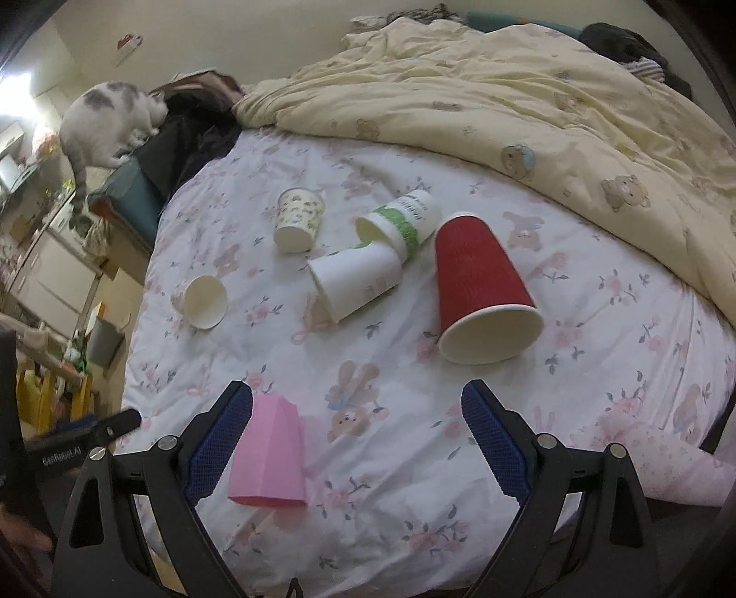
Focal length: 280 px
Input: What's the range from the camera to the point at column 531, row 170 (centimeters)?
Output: 28.4
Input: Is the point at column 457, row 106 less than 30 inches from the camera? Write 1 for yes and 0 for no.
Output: 1
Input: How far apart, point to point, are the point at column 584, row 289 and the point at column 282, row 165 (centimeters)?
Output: 58.4
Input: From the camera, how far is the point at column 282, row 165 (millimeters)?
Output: 544
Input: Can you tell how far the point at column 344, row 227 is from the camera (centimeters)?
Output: 38.9
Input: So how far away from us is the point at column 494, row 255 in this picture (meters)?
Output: 0.213
